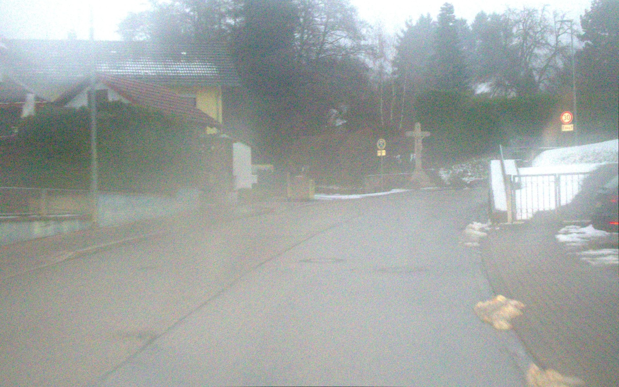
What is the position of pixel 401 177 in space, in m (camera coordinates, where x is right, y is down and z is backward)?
(5.45, -0.71, -63.71)

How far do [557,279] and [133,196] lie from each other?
15478 mm

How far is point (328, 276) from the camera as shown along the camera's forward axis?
15.1 metres

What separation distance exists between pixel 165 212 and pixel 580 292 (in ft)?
62.5

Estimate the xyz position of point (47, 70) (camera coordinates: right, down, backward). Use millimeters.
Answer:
(-14594, -6641, -61994)

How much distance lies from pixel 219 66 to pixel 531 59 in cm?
2005

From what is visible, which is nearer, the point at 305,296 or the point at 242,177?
the point at 305,296

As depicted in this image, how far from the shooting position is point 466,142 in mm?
66835

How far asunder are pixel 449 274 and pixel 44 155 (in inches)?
514

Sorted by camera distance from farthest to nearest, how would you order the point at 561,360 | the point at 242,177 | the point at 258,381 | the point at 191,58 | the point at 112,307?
the point at 191,58
the point at 242,177
the point at 112,307
the point at 561,360
the point at 258,381

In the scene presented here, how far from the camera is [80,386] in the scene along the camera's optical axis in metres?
7.84

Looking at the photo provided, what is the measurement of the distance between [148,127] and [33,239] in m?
7.72

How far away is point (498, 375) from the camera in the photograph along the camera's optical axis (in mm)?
8182

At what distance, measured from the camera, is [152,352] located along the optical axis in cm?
921

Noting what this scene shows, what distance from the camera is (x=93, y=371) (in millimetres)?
8410

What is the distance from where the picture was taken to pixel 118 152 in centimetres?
2635

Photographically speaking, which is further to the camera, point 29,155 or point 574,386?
point 29,155

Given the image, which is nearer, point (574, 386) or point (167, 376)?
point (574, 386)

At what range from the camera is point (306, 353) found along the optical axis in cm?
909

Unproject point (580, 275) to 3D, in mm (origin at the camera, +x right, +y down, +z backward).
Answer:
(3547, 1113, -14368)

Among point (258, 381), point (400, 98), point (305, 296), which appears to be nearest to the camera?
point (258, 381)

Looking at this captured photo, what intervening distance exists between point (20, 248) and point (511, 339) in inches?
454

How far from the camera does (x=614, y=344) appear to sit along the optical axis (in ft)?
30.1
